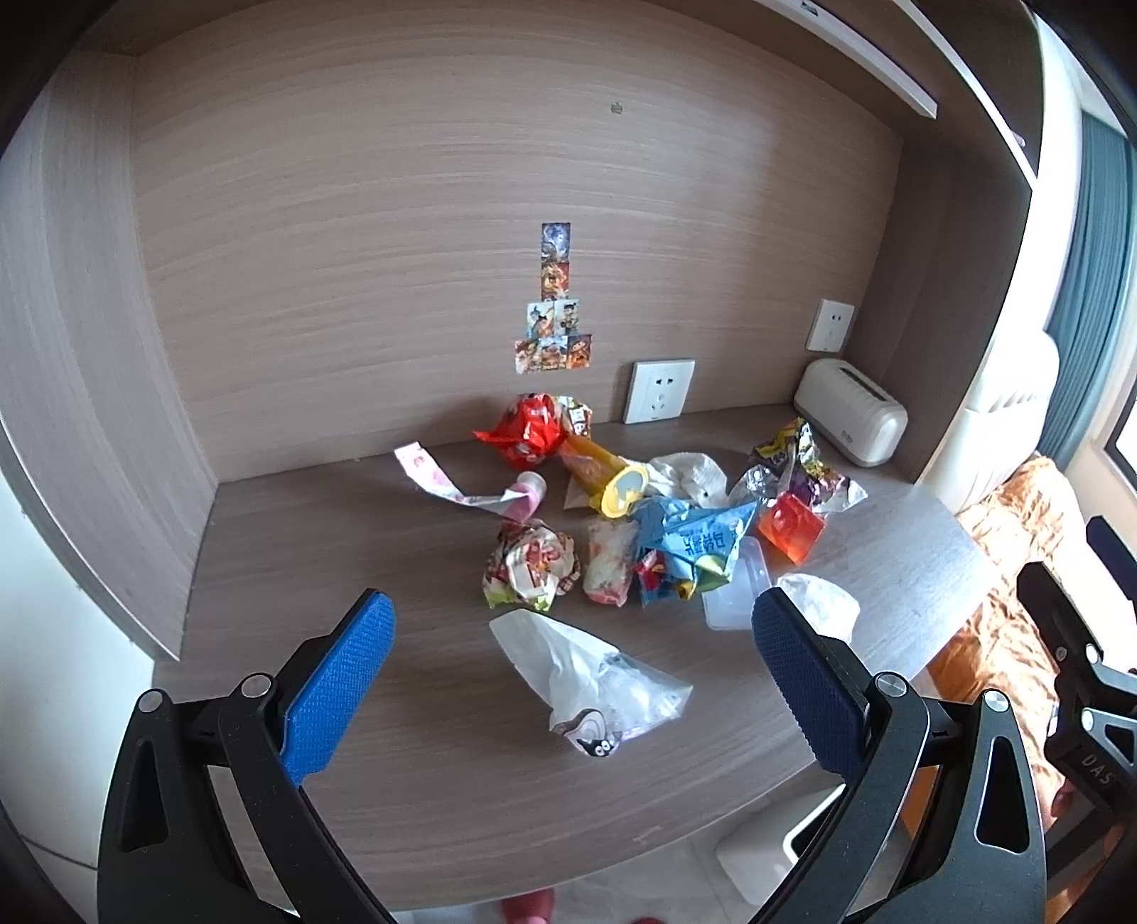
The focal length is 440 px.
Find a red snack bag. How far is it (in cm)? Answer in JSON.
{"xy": [526, 434], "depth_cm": 41.3}
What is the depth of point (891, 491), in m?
0.491
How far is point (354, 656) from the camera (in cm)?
8.3
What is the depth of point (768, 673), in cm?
29.6
